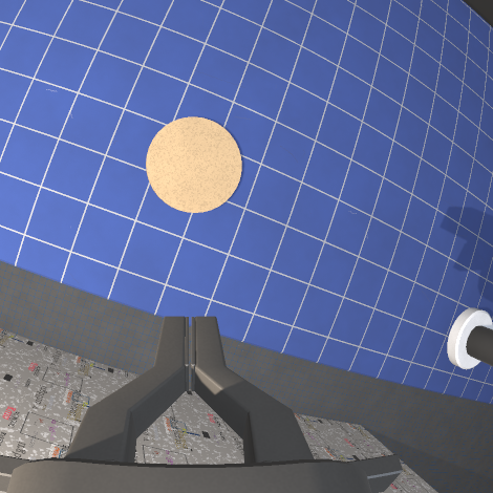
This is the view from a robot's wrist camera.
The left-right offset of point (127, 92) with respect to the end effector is 6.3 cm to the left.
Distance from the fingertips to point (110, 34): 34.1 cm.
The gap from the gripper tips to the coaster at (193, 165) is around 26.8 cm.
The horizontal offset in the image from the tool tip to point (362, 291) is 20.1 cm to the right.
